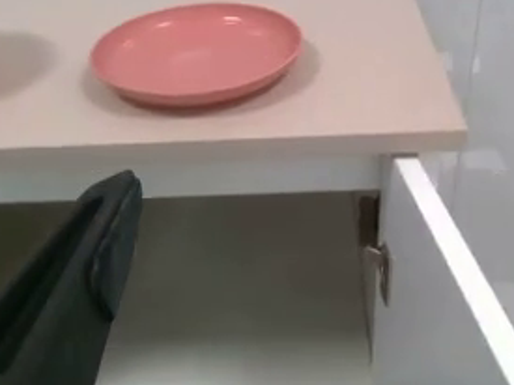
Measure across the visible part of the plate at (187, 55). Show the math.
Real size ~ 16.5 cm
Opposite edges: (92, 65), (300, 45)
Size in the image = sqrt((300 - 92)**2 + (65 - 45)**2) = 209 px
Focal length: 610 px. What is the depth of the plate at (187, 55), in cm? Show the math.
Depth = focal length * real size / size in the image = 610 * 16.5 / 209 = 48.2 cm
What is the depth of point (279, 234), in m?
0.850
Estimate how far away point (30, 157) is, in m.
0.422
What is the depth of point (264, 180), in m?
0.452
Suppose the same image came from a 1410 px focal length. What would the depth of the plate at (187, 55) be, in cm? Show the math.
Depth = focal length * real size / size in the image = 1410 * 16.5 / 209 = 111.3 cm
